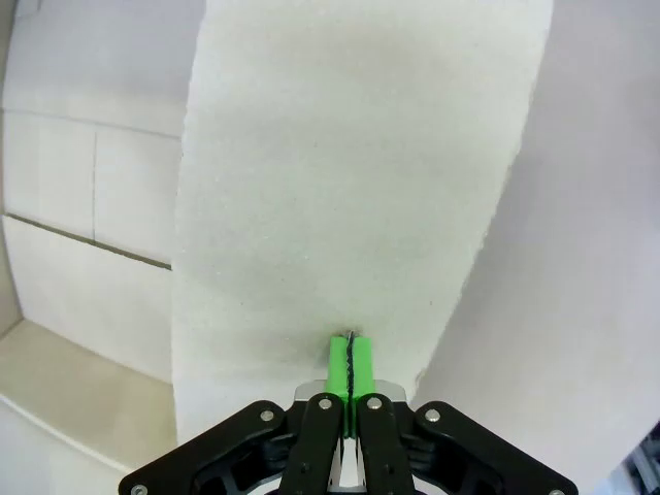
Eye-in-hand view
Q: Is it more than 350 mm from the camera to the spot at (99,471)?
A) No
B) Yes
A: A
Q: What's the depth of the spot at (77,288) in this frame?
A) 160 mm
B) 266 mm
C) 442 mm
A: B
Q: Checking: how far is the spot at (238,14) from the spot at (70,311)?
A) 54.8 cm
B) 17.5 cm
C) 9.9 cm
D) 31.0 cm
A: D
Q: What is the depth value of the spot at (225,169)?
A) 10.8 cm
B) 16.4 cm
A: A
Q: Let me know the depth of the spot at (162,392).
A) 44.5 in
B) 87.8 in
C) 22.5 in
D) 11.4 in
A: D
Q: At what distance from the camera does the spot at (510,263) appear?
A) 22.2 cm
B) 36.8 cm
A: A
